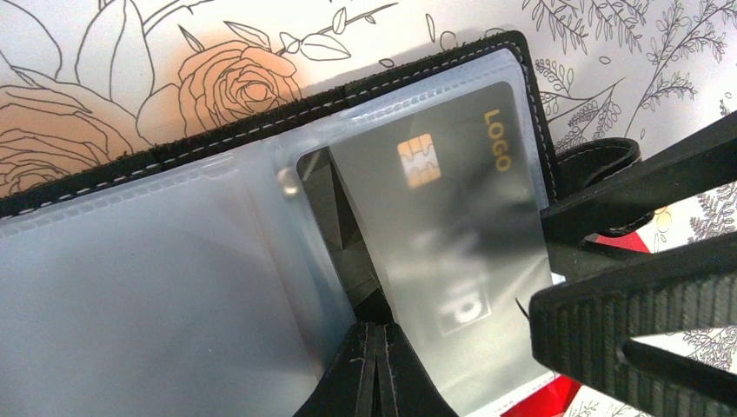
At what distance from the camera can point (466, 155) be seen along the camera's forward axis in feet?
0.30

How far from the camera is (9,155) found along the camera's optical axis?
67mm

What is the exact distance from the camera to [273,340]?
7.7cm

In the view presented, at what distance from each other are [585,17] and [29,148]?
14.9 centimetres

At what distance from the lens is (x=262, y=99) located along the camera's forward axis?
3.27 inches

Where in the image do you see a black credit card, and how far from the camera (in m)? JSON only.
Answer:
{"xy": [434, 218], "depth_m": 0.091}

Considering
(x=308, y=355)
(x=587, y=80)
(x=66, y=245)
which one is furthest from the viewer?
(x=587, y=80)

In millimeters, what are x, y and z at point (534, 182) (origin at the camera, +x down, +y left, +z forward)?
(-7, -46, 104)

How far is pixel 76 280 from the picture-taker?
62mm

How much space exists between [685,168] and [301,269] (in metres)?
0.09

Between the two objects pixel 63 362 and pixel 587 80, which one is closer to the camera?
pixel 63 362

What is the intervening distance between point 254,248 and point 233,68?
0.04 metres

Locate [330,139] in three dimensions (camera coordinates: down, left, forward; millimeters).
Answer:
(-15, 8, 81)

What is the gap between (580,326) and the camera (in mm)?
68

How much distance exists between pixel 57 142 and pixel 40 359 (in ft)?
0.12

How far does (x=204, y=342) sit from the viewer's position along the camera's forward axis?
0.233ft

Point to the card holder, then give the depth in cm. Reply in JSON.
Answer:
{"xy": [261, 122], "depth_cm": 7.9}

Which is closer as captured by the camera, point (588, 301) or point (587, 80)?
point (588, 301)

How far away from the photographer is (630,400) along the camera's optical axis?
68 millimetres
